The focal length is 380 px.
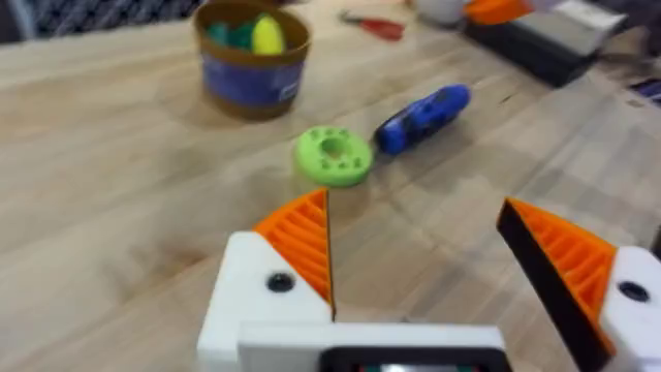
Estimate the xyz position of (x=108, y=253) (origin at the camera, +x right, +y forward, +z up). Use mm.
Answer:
(-186, 320, -54)

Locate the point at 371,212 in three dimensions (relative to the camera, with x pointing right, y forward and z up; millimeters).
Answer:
(48, 411, -25)

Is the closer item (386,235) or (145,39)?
(386,235)

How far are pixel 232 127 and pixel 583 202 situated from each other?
0.466 m

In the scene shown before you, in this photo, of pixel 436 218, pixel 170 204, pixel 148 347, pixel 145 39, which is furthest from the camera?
pixel 145 39

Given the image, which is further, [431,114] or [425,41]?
[425,41]

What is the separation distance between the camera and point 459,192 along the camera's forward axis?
1.513ft

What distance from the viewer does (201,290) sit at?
315mm

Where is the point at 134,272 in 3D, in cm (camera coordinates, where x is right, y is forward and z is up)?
(-16.1, 31.4, -6.9)

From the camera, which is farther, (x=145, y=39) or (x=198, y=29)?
(x=145, y=39)

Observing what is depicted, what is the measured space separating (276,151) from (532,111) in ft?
1.521

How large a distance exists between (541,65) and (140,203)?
730 mm

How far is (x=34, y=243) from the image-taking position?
31.3 cm

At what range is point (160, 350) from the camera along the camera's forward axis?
0.279 meters

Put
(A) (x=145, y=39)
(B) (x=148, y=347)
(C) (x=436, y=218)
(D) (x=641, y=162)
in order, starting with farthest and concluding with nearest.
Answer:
(D) (x=641, y=162)
(A) (x=145, y=39)
(C) (x=436, y=218)
(B) (x=148, y=347)

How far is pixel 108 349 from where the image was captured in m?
0.273

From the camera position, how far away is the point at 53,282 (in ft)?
0.969

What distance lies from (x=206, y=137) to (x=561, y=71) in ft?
2.128

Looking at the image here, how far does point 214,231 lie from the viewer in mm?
354

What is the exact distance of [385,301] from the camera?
1.128 feet

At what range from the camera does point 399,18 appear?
80.7 centimetres

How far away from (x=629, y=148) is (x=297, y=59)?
57.5 centimetres

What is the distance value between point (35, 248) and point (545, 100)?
76.1cm
